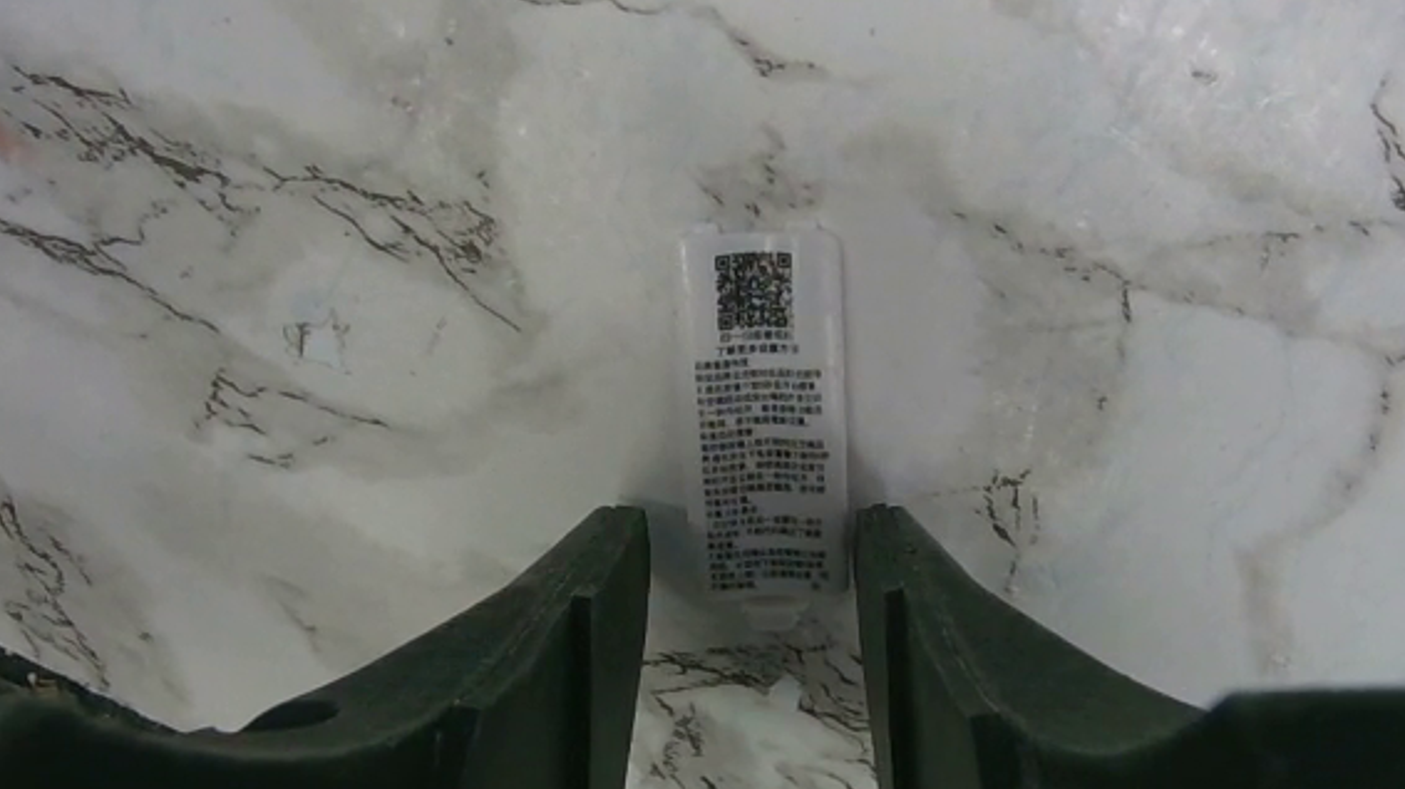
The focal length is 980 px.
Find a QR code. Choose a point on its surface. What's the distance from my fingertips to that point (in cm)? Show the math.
Where the fingertips would meet: at (751, 528), depth ~ 14.9 cm
QR code: at (753, 281), depth ~ 13.6 cm
Ahead = object depth - fingertip depth = 13.6 - 14.9 = -1.3 cm
Right of the fingertips ~ 0.1 cm
Down from the fingertips ~ -3.6 cm
Total distance = sqrt(ahead**2 + right**2 + down**2) = sqrt((-1.3)**2 + 0.1**2 + (-3.6)**2) = 3.8 cm
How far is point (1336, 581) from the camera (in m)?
0.154
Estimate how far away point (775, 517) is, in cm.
14.6
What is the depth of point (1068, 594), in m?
0.157
